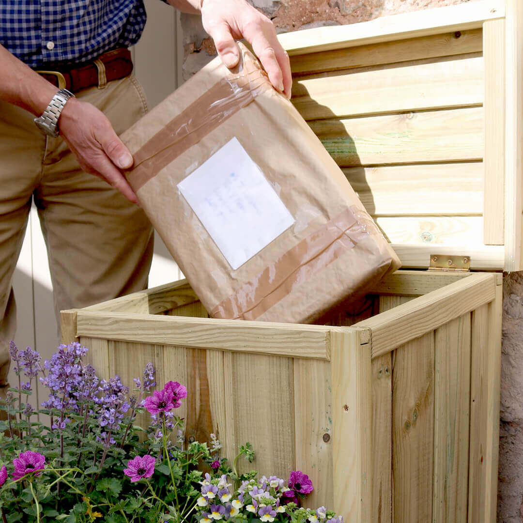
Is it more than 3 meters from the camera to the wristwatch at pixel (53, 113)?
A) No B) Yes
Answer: A
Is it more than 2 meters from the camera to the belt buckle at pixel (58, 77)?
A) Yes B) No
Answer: B
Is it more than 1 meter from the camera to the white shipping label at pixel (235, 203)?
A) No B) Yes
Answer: B
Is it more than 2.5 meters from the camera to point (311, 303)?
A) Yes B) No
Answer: B
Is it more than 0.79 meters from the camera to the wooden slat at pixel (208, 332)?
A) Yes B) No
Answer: A
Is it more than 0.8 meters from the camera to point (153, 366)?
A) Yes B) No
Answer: A
